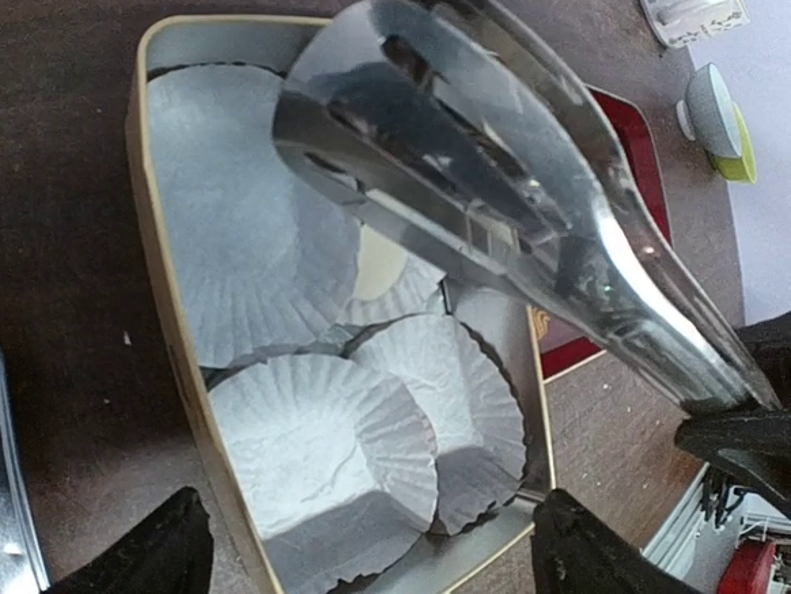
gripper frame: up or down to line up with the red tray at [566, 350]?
down
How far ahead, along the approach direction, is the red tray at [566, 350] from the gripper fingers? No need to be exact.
136 millimeters
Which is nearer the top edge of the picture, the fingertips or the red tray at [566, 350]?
the red tray at [566, 350]
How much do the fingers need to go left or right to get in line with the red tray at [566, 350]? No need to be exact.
right by 106 millimeters
